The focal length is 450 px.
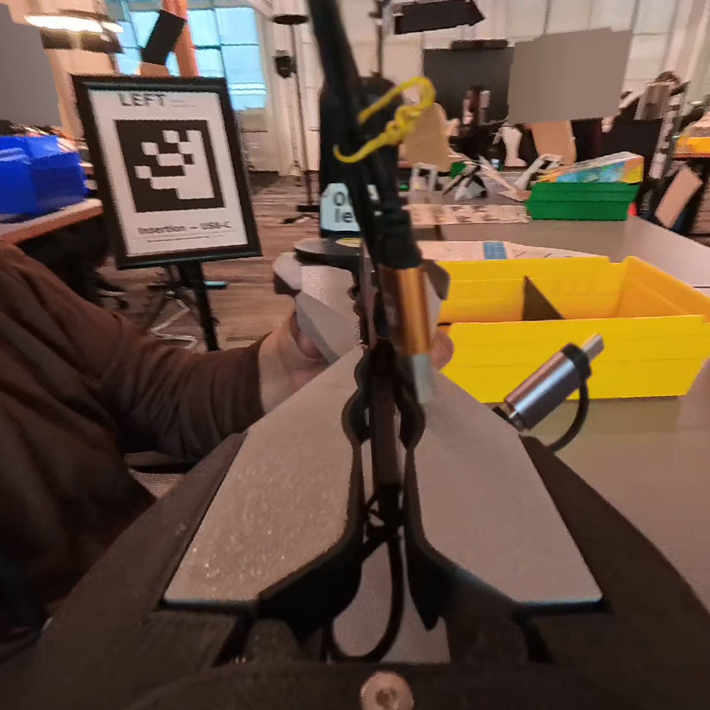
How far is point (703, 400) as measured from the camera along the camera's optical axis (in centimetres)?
46.6

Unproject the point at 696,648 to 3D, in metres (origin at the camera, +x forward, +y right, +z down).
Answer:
(0.052, 0.045, 0.038)

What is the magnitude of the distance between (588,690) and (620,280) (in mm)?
670

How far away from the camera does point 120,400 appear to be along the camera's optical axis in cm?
43.7

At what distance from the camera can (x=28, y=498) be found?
0.304m

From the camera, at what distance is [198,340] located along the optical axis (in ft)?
8.332

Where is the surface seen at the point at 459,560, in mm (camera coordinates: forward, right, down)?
(66, 16, 32)

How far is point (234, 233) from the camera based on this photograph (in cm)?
86.7

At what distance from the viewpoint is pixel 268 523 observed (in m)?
0.074

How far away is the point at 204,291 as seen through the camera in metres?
0.965

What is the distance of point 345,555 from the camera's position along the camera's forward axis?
6.9 cm

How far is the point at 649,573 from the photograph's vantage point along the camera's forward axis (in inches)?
2.47

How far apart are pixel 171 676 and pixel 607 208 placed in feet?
4.886

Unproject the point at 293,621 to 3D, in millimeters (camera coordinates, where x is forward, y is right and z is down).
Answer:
(65, -9, 40)
